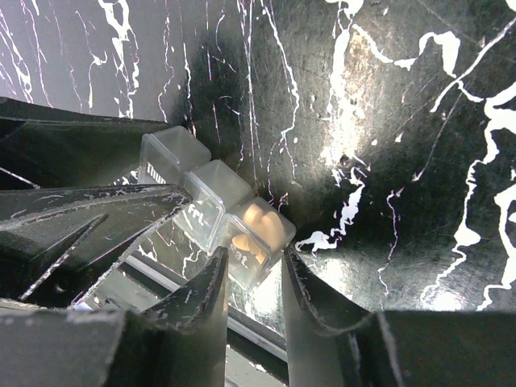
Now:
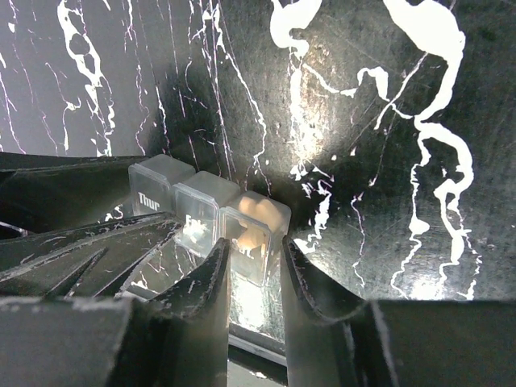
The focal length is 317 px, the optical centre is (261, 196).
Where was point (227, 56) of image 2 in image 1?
[265, 11]
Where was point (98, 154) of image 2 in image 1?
[120, 115]
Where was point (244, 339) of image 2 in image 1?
[248, 327]
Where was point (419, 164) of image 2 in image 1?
[482, 160]
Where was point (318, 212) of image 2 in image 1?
[346, 204]
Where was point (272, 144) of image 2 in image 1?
[304, 120]
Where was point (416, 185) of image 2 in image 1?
[472, 186]
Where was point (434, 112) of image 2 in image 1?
[514, 96]
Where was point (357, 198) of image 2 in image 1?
[395, 194]
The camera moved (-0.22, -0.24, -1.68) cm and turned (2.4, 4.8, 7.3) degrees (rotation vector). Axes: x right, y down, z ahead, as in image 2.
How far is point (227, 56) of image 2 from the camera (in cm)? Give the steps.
In image 1: (265, 11)
Lens distortion: small
Without the rotation = (265, 11) rotated by (-2.4, -4.8, -7.3) degrees = (216, 30)
Parallax in y = 30 - 56 = -26 px
Pixels from centre = 30 - 196 = -166 px
Depth = (focal length * move down - pixels from centre * move ahead) / parallax = (317 * (-0.24) - (-166) * (-1.68)) / (-26) = (-76.08 - 278.88) / (-26) = -354.96 / (-26) = 13.7 cm
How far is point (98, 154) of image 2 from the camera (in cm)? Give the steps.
In image 1: (120, 115)
Lens distortion: small
Without the rotation = (120, 115) rotated by (-2.4, -4.8, -7.3) degrees = (80, 147)
Parallax in x = 80 - 98 = -18 px
Pixels from centre = 80 - 261 = -181 px
Depth = (focal length * move right - pixels from centre * move ahead) / parallax = (317 * (-0.22) - (-181) * (-1.68)) / (-18) = (-69.74 - 304.08) / (-18) = -373.82 / (-18) = 20.8 cm
